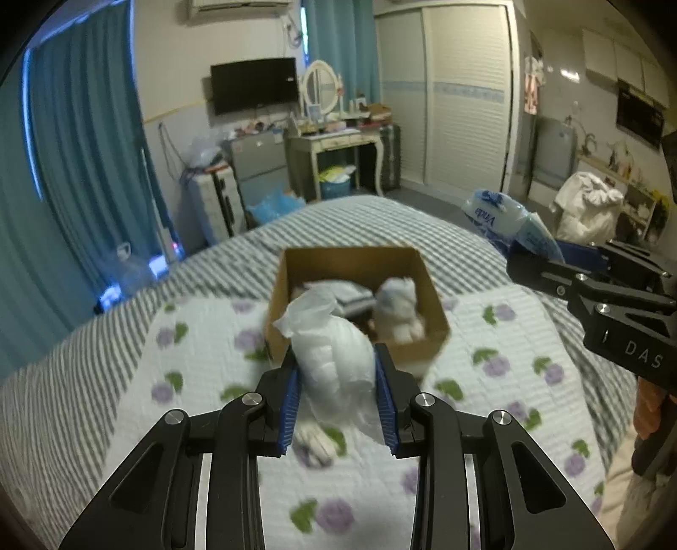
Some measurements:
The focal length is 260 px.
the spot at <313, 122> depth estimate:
73.9 in
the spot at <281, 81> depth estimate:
63.8 in
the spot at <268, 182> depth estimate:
69.7 in
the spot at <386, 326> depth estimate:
13.9 in
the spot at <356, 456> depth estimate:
10.6 in
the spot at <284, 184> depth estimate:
74.2 in
